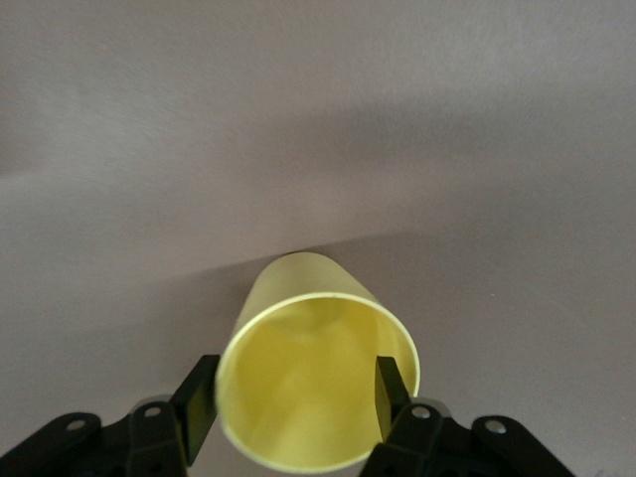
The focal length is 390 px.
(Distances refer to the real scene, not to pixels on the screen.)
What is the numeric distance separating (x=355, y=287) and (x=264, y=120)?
0.096 m

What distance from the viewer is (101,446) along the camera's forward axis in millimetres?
104

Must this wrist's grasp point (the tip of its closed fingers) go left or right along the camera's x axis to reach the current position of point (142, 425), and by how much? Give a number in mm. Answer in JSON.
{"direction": "left", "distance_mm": 39}

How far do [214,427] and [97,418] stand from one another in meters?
0.142

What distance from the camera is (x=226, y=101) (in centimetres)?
18.6

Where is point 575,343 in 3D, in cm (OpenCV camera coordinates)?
(16.8, 6.6, 25.2)

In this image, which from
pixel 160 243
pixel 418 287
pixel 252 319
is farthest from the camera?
pixel 418 287

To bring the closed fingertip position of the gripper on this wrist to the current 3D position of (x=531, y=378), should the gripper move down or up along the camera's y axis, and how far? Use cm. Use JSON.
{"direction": "down", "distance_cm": 2.8}

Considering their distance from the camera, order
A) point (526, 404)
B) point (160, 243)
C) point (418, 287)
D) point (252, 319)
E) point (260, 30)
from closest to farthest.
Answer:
point (252, 319) < point (260, 30) < point (160, 243) < point (418, 287) < point (526, 404)

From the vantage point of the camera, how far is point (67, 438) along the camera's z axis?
9.9cm

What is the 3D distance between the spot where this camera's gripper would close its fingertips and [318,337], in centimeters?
5.3

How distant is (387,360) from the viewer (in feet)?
0.490

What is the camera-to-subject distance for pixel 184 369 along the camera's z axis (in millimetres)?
221

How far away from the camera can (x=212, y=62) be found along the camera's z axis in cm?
18.0

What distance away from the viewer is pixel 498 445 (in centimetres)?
9.6

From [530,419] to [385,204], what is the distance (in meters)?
0.191

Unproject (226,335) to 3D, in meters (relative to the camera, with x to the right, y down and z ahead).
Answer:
(-0.054, 0.053, 0.219)

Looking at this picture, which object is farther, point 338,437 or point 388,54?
point 388,54

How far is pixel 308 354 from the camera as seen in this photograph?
0.674 feet

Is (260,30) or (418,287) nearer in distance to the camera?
(260,30)

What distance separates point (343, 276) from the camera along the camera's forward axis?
6.75 inches

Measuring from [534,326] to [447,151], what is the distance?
0.129m

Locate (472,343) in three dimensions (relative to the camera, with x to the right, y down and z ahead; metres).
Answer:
(0.096, 0.064, 0.242)

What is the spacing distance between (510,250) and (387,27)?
5.58 inches

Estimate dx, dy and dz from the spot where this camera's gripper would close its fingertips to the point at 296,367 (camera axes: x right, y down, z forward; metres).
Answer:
(-0.002, 0.001, 0.032)

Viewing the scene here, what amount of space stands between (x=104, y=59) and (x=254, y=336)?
14.9cm
